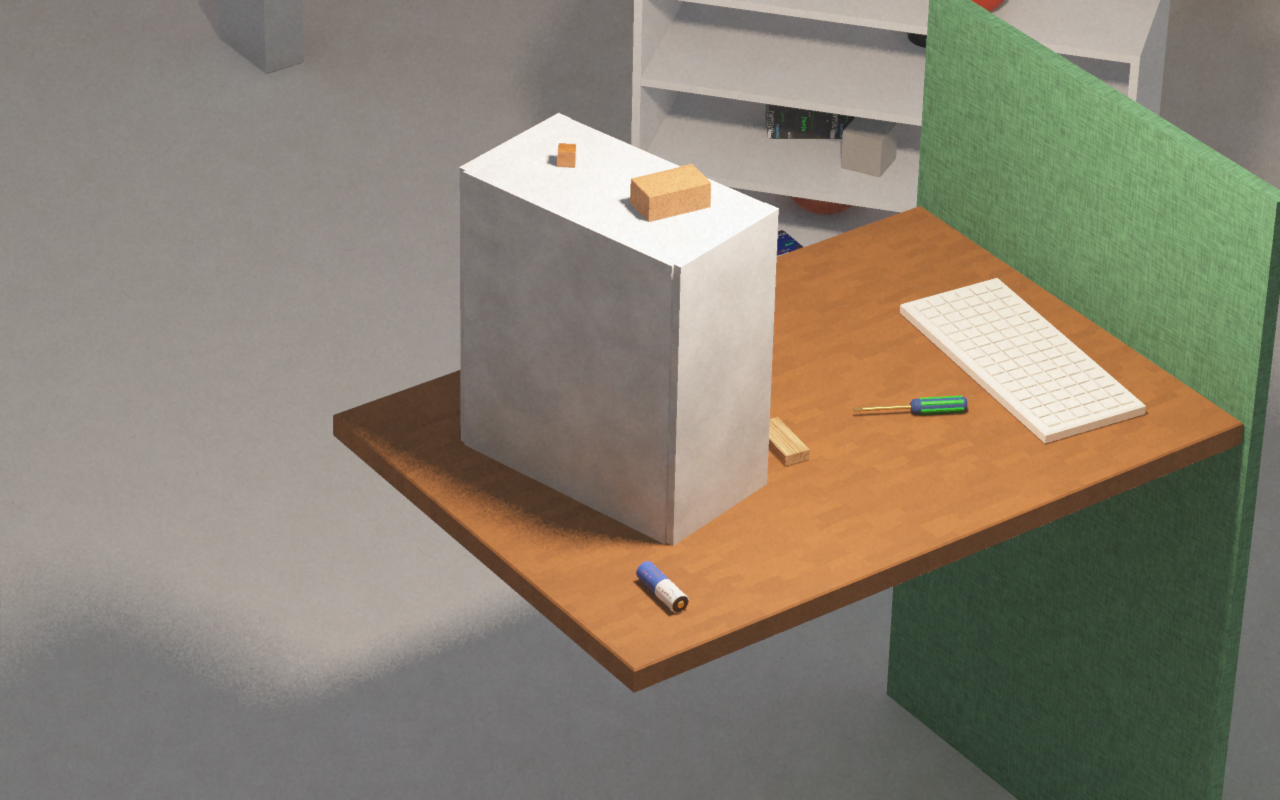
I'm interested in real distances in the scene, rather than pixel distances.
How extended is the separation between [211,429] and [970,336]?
4.961 ft

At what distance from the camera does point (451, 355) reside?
619.4 centimetres

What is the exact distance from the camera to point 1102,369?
481.0 cm

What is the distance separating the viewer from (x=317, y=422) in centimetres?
604.1

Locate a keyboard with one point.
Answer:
(1022, 360)

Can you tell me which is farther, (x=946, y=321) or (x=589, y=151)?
(x=946, y=321)

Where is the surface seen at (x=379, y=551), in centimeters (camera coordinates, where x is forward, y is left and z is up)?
(578.1, 34.5, -20.1)

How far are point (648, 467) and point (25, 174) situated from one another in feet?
7.671

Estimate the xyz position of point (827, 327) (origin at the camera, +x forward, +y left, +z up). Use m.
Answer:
(4.900, -0.211, 0.081)

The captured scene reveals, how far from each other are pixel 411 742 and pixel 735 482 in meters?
0.994

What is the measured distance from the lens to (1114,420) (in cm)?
474.0

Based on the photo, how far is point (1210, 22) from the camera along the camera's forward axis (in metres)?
7.090

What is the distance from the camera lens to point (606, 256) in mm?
4410

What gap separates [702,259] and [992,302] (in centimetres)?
64.1

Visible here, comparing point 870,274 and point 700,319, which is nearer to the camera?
point 700,319

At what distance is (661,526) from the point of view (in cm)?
452.6

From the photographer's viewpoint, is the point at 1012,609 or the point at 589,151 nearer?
the point at 589,151

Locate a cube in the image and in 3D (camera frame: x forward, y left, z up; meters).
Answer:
(566, 155), at (4.505, 0.076, 0.253)

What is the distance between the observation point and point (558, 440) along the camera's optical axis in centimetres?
457.9
